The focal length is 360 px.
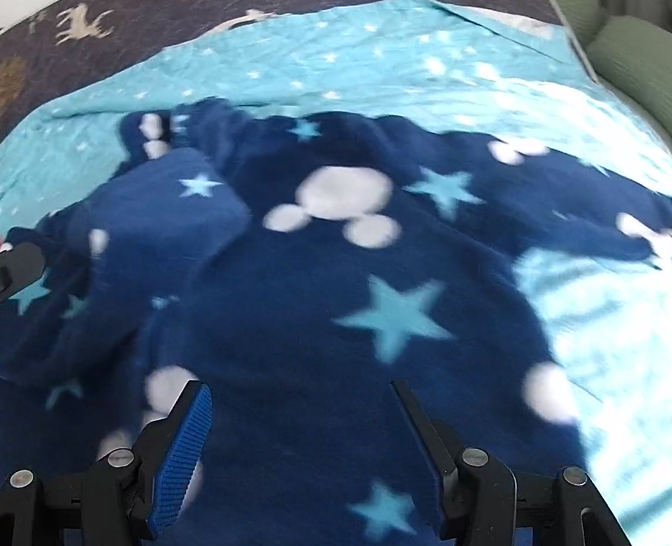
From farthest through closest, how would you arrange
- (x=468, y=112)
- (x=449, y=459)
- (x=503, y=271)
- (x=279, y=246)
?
(x=468, y=112) > (x=279, y=246) > (x=503, y=271) > (x=449, y=459)

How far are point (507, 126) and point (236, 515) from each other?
385 mm

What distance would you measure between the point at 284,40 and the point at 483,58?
383mm

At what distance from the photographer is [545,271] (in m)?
0.19

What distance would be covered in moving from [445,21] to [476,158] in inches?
22.00

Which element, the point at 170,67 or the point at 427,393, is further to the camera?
the point at 170,67

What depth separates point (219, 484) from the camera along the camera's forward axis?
0.415 ft

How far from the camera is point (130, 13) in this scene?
67.0 cm

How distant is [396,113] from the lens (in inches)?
13.01

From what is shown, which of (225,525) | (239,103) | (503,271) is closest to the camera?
(225,525)

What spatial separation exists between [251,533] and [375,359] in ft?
0.30

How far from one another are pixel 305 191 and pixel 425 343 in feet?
0.45

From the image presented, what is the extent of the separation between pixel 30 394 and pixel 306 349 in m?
0.19

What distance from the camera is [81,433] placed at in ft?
0.48

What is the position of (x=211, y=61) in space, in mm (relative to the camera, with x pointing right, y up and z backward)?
(-224, 409, -578)

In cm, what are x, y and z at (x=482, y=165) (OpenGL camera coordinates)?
(10.8, 8.0, -24.4)

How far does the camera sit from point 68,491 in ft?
0.17

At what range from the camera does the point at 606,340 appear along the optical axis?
0.16m

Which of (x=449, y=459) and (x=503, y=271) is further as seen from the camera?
(x=503, y=271)

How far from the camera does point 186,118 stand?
0.839 ft

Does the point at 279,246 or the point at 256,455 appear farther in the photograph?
the point at 279,246

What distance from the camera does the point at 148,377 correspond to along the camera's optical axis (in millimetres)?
160

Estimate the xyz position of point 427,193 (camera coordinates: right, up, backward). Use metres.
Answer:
(0.059, 0.051, -0.223)
